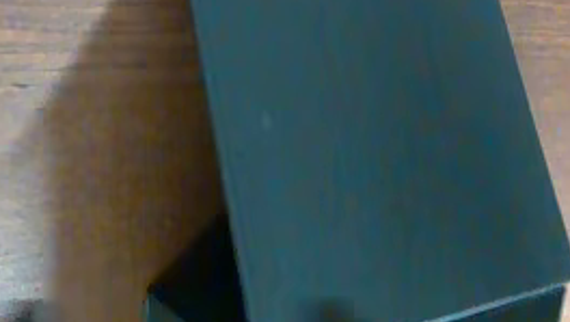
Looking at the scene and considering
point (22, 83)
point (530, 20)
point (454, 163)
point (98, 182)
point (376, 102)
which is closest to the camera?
point (22, 83)

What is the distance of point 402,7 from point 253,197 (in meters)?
0.135

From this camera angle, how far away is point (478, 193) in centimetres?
34.6

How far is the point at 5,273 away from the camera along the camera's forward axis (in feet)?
0.888

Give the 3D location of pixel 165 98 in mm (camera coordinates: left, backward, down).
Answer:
(52, -296, -27)

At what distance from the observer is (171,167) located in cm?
30.7

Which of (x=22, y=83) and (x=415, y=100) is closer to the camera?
(x=22, y=83)

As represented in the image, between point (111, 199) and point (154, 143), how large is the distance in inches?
1.18

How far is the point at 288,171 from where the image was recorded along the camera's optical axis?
11.02 inches

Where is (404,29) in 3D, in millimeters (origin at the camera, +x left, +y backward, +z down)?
(-56, -341, -63)

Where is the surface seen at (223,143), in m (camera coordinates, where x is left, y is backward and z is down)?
(0.024, -0.264, -0.007)

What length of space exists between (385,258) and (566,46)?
0.254 meters

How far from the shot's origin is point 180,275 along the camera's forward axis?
0.323 meters

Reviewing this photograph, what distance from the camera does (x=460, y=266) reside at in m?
0.328

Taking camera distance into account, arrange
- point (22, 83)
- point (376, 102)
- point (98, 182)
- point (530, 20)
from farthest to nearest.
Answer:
point (530, 20), point (376, 102), point (98, 182), point (22, 83)

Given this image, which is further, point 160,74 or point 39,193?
point 160,74

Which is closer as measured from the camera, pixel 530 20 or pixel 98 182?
pixel 98 182

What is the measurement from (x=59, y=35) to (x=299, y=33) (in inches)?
3.96

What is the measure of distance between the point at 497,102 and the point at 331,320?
158 mm

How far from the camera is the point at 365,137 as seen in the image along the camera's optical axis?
31.0 cm

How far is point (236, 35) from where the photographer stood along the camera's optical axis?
0.911 ft

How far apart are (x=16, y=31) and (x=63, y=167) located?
59 millimetres

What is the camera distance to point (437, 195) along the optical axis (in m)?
0.330
